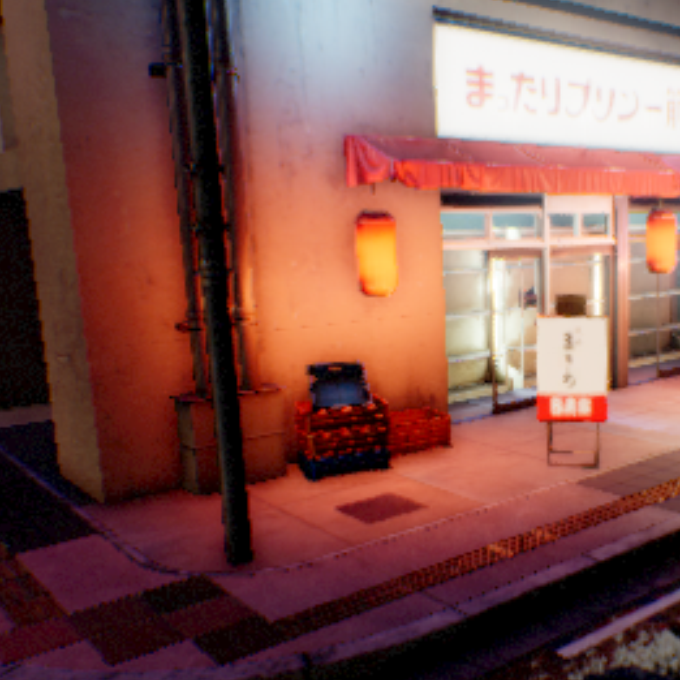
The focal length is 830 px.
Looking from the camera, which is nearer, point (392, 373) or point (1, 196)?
point (392, 373)

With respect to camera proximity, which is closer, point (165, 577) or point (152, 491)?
point (165, 577)

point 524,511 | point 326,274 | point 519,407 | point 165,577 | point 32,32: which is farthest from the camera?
point 519,407

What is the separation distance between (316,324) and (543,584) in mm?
4880

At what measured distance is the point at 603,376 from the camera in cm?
899

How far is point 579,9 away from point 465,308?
484 centimetres

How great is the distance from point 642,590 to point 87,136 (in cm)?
661

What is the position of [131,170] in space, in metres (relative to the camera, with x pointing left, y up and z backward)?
(1.94, 1.64, -9.00)

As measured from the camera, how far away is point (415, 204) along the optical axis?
10.7m

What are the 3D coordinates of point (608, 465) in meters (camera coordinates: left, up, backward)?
(-3.04, -1.42, -8.98)

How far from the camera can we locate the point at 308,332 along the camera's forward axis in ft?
33.1

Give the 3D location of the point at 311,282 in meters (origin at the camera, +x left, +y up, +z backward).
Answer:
(0.25, 0.64, -10.07)

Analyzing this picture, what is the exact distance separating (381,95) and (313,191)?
1.52 meters

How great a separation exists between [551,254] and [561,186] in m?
1.78

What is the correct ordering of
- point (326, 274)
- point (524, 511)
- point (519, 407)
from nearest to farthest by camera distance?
point (524, 511), point (326, 274), point (519, 407)

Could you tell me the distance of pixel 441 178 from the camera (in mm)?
9681

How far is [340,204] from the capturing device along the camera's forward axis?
10.2 m

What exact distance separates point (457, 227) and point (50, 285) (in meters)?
6.30

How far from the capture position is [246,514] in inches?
280

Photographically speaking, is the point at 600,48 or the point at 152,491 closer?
the point at 152,491

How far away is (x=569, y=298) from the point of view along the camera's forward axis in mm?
9067

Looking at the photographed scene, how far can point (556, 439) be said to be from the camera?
10304mm

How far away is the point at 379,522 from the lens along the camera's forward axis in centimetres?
782
